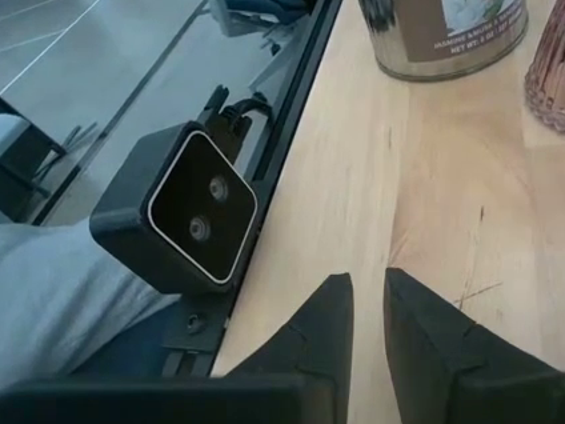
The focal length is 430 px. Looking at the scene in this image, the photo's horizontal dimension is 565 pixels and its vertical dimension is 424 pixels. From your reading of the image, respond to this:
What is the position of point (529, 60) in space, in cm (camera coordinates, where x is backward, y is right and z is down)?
(-18.2, 11.1, -6.8)

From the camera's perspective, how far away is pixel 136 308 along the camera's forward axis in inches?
24.49

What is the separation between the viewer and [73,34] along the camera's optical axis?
3.563m

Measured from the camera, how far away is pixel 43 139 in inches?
91.52

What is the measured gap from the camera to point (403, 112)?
0.644 ft

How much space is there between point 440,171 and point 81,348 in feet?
1.862

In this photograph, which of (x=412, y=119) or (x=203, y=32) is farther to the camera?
(x=203, y=32)

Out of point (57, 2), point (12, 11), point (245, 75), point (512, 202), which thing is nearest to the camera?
point (512, 202)

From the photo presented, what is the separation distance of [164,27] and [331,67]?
2938mm

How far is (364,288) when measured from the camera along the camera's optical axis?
5.79 inches

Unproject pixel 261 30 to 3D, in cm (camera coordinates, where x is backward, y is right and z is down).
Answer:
(-163.6, -7.3, -68.3)

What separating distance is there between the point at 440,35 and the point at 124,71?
2.740 m

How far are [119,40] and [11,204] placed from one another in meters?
1.526

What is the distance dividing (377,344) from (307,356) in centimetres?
7.7

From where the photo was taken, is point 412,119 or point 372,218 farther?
point 412,119

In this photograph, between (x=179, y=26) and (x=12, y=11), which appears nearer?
(x=179, y=26)

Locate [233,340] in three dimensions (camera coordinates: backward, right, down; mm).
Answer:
(-157, -17, 46)

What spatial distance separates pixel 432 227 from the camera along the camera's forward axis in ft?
0.493

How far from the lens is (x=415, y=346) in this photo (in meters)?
0.077

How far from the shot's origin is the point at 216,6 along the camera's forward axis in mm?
1569

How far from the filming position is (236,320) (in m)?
0.162

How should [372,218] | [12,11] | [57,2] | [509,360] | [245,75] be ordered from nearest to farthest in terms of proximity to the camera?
[509,360] < [372,218] < [245,75] < [57,2] < [12,11]

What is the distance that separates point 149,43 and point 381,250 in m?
2.963
